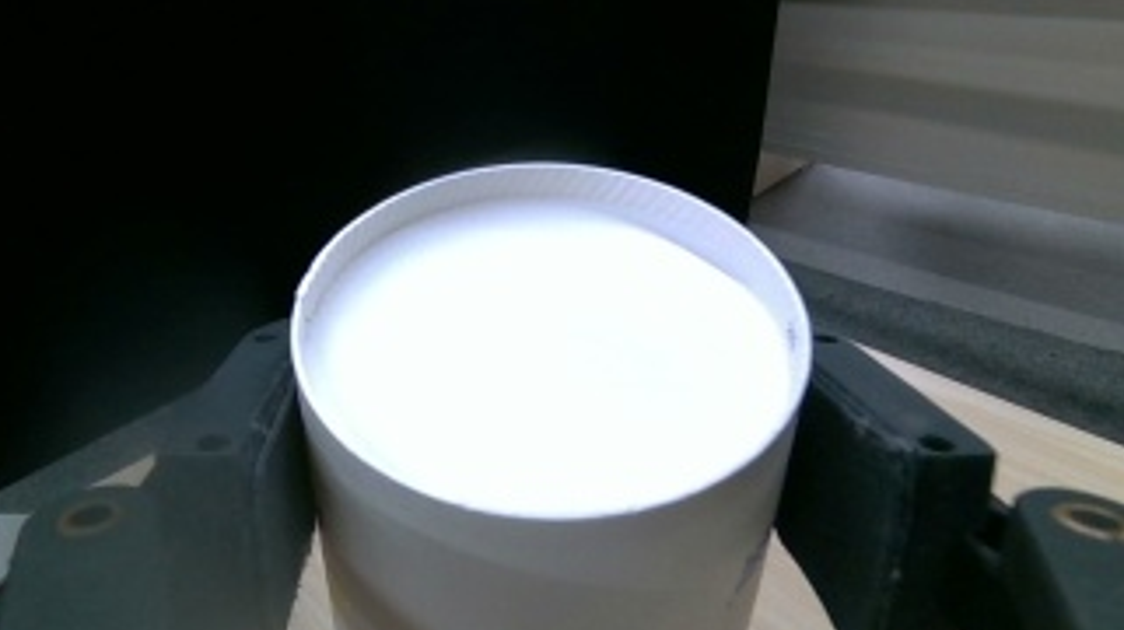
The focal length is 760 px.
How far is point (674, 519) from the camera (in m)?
0.067
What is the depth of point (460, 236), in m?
0.096
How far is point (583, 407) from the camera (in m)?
0.077
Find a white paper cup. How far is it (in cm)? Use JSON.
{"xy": [547, 330], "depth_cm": 8.5}
